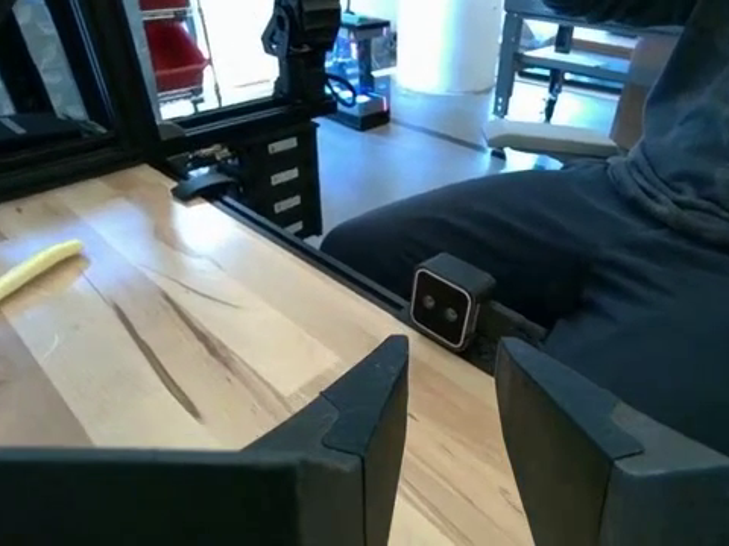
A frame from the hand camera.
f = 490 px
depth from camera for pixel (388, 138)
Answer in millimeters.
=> 2740
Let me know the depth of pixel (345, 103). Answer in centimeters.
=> 286.5
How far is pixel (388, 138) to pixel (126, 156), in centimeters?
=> 229.5
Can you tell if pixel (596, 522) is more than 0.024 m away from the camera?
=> Yes.
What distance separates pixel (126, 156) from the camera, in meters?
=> 0.566
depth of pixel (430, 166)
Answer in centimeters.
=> 243.8
